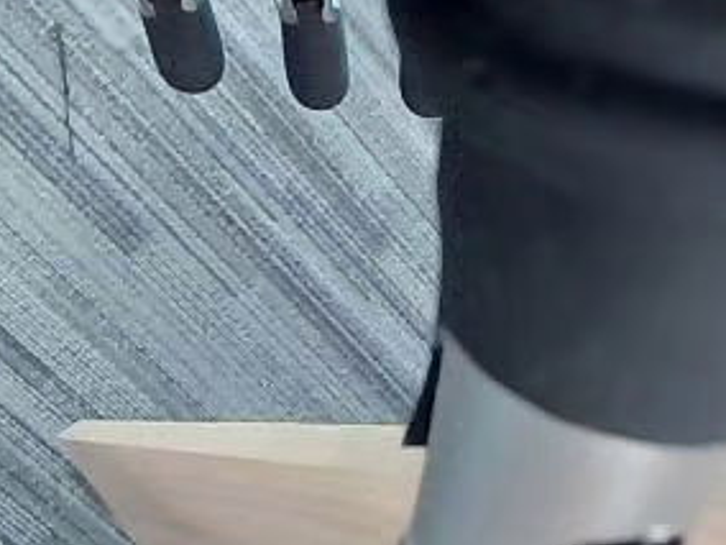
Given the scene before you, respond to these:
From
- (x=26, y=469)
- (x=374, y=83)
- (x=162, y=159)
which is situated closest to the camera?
(x=26, y=469)

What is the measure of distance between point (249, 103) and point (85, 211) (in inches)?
6.79

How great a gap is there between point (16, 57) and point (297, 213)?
0.825ft

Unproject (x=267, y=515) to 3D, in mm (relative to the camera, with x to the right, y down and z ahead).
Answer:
(-34, 88, 290)

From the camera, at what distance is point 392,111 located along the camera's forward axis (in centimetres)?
77.0

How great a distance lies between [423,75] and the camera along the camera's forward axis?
55 mm

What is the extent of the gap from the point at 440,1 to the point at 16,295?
22.87 inches

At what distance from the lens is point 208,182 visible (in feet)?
2.167

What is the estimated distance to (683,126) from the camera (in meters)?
0.042

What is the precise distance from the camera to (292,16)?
18.3 cm

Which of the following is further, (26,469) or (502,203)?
(26,469)

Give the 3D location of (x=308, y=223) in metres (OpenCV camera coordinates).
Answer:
(-0.048, -0.044, 0.702)

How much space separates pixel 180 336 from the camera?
629mm

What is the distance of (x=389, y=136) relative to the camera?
2.507 ft

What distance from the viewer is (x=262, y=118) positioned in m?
0.694

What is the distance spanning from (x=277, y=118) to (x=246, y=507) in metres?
0.460

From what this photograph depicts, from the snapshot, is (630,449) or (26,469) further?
(26,469)

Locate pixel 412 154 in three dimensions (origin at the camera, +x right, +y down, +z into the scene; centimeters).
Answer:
(5.2, -11.9, 77.6)

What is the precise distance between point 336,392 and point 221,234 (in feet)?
0.562

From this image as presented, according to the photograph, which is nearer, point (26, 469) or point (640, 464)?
point (640, 464)

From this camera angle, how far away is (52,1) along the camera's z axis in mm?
613

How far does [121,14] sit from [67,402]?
31.0 cm

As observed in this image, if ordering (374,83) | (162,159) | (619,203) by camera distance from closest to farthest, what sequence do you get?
1. (619,203)
2. (162,159)
3. (374,83)
